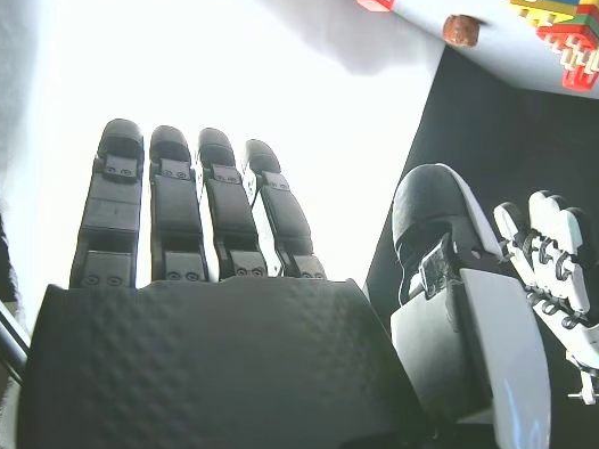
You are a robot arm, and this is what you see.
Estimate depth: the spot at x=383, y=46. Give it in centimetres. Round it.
57
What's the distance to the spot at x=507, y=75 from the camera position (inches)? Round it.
28
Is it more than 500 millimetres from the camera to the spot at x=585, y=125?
yes
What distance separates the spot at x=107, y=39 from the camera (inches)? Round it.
14
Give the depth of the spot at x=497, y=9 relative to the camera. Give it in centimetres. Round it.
43
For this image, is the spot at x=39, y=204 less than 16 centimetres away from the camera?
no
